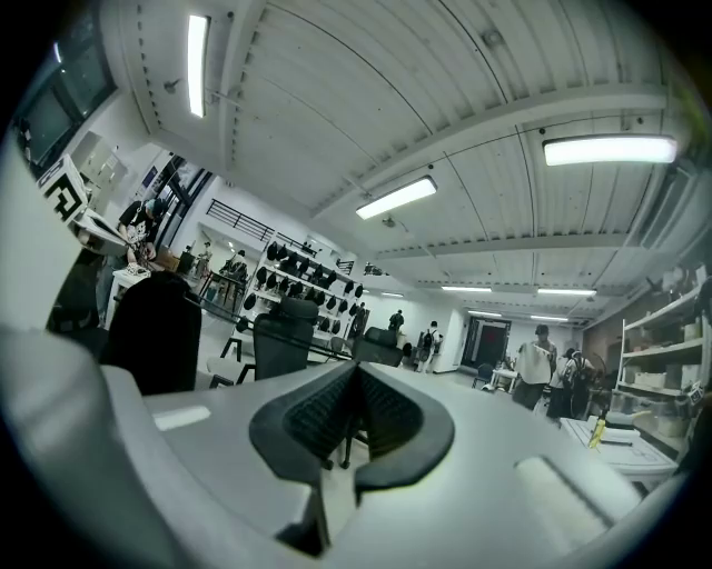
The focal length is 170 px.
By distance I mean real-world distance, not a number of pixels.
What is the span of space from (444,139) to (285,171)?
91.04 inches

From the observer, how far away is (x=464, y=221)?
212.9cm

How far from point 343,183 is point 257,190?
1801 mm

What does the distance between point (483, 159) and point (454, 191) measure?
0.548 m

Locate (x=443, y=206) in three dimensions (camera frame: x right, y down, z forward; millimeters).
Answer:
(1115, -999, 2027)

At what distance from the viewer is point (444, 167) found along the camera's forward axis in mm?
1471

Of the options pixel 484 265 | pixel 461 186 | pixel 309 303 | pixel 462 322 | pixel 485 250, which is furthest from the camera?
pixel 462 322

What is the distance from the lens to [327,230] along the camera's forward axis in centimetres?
351.5

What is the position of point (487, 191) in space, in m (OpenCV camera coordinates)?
(1.445, -1.006, 1.507)

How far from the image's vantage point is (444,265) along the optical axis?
3595 mm

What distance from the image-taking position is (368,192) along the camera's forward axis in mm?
2024

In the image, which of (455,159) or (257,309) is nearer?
(455,159)

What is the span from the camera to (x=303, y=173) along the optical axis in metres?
2.239

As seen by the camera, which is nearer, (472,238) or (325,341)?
(472,238)

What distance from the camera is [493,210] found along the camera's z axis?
1709 millimetres

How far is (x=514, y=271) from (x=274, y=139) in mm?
4657

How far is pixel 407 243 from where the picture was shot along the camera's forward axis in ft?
10.965

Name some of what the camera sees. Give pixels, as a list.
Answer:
- bag [149, 333]
